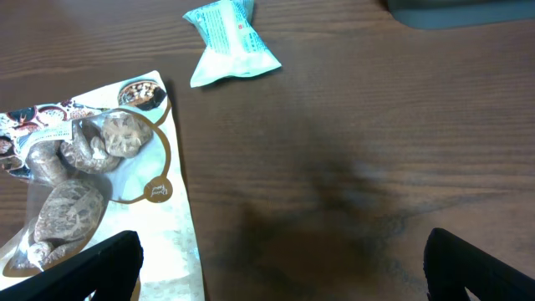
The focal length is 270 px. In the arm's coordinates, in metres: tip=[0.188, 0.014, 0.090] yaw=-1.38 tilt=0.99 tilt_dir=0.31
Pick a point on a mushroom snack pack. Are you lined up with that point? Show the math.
Mushroom snack pack: pixel (89, 145)
Where the gripper would land, going straight down: (293, 276)
Offset right in the image ≈ -0.161 m
Offset up in the image ≈ 0.094 m
Image right, in the arm's axes = (cos(yaw), sin(yaw)) = (cos(-1.38), sin(-1.38)) = (0.190, -0.982)
Image up, in the arm's axes = (-sin(yaw), cos(yaw)) = (0.982, 0.190)
Move = offset right · image right + offset up · image up = -0.161 · (0.190, -0.982) + 0.094 · (0.982, 0.190) = (0.062, 0.176) m
Target = tip + move = (0.188, 0.014) + (0.062, 0.176) = (0.250, 0.190) m
Length of the move = √(0.062² + 0.176²) = 0.187 m
Lined up (within 0.02 m)? 0.187 ≥ 0.02, so no
